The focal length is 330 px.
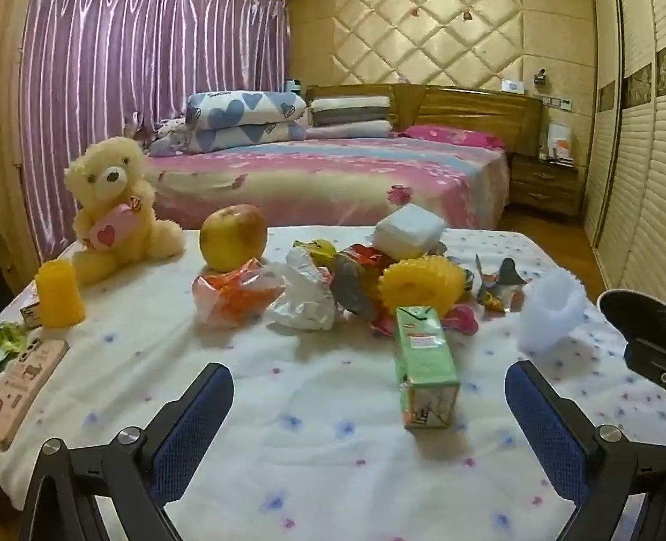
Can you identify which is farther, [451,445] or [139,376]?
[139,376]

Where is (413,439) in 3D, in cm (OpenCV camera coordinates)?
(5.4, 11.8, 21.3)

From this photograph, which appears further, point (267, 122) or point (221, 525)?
point (267, 122)

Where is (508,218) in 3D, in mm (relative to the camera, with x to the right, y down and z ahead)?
(1163, -348, 2050)

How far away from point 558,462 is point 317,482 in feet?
0.547

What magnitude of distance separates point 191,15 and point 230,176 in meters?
2.017

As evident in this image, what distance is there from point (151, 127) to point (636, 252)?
9.338ft

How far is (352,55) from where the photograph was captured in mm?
2520

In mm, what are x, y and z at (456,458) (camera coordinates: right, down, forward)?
(79, 126, 192)

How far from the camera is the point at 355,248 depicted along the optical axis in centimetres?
35.6

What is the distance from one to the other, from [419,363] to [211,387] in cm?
15.9

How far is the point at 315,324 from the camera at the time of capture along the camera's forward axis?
33.3cm

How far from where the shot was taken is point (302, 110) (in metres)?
1.871

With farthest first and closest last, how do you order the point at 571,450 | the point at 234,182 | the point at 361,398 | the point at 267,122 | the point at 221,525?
the point at 267,122 → the point at 234,182 → the point at 361,398 → the point at 221,525 → the point at 571,450

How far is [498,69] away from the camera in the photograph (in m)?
1.964

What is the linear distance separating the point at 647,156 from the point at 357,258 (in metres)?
1.378

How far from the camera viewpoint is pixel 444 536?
0.143 metres

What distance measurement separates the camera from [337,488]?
18.4cm

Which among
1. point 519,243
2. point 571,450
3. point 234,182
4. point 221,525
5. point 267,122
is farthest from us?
point 267,122

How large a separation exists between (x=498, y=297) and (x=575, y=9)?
8.740 ft

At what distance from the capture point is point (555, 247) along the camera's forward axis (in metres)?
1.642

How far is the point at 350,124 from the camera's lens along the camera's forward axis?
1.995m

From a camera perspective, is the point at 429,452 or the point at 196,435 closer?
the point at 196,435
